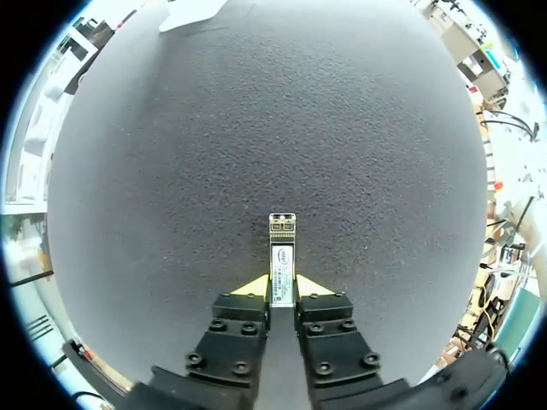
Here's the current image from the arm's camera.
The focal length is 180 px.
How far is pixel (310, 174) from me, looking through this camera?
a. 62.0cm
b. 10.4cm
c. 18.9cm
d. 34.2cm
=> b
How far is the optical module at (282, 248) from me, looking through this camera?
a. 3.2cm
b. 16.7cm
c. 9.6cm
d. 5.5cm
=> c
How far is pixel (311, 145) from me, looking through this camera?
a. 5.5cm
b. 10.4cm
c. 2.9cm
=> b
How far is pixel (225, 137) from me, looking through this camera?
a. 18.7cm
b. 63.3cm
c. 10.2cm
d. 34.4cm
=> c
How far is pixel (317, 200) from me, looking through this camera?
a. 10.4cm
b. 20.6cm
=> a
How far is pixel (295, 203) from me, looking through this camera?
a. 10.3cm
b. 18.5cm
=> a
